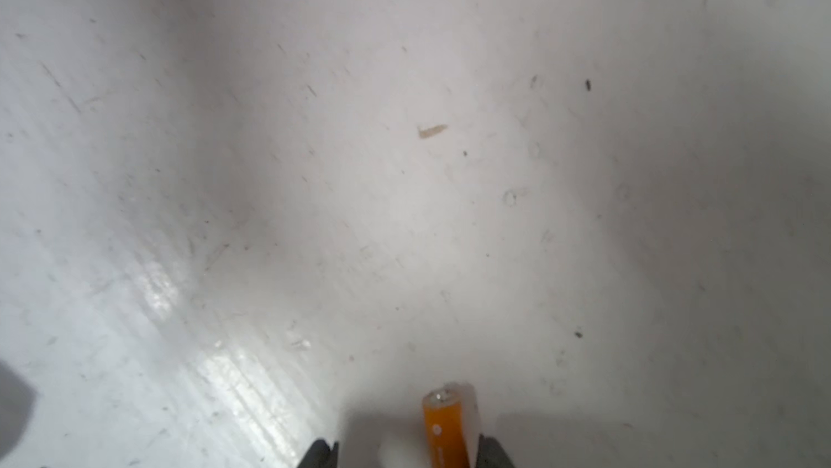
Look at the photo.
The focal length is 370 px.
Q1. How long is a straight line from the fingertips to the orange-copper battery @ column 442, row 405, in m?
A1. 0.016

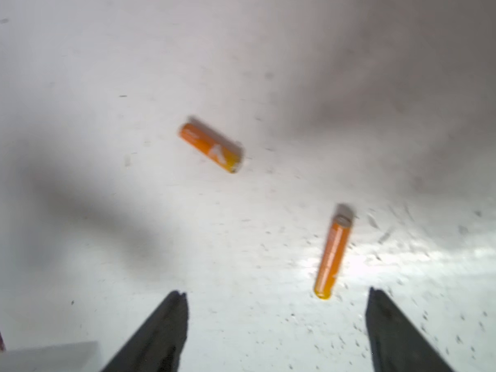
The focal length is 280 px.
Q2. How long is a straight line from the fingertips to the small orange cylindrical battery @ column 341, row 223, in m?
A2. 0.062

